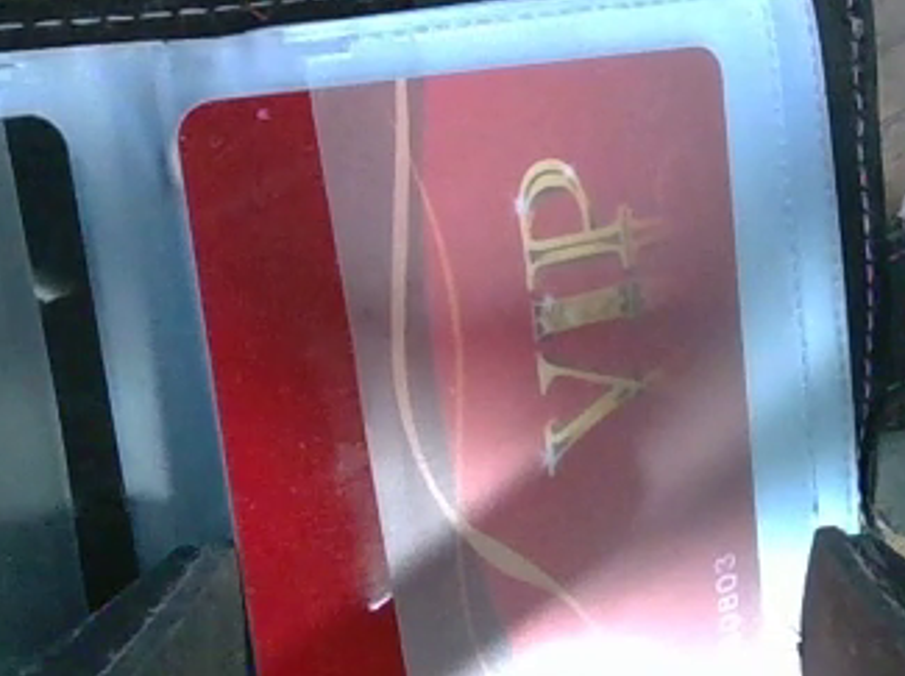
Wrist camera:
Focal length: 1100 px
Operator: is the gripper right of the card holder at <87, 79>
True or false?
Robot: true
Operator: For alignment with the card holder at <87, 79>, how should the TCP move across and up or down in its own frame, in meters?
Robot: Left by 0.034 m and up by 0.045 m.
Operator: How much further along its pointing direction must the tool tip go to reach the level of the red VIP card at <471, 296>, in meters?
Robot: Roughly 0.015 m.
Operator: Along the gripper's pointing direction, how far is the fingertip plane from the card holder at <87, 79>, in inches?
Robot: Approx. 0.4 in.
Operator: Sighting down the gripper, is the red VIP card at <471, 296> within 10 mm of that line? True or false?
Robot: false
